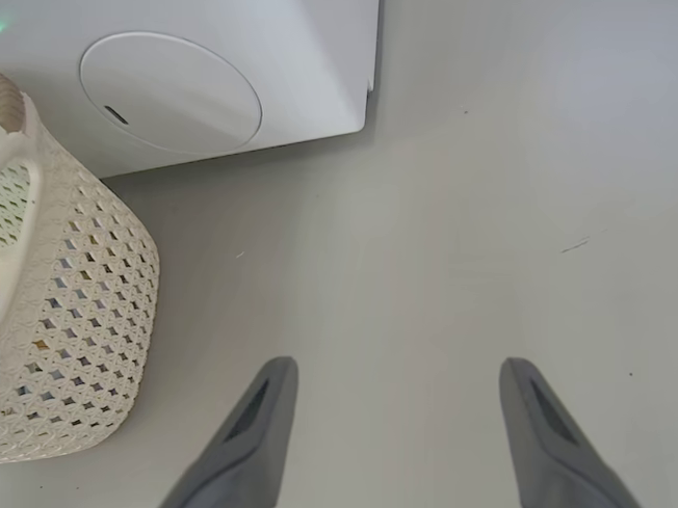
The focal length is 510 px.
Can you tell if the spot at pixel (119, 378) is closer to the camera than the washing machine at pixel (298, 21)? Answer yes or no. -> No.
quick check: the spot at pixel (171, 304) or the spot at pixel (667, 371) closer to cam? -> The spot at pixel (667, 371).
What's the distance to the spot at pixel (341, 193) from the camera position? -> ~35 cm.
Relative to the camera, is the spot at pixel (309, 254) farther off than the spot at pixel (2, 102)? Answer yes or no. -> Yes.
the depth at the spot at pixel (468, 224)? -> ~31 cm.
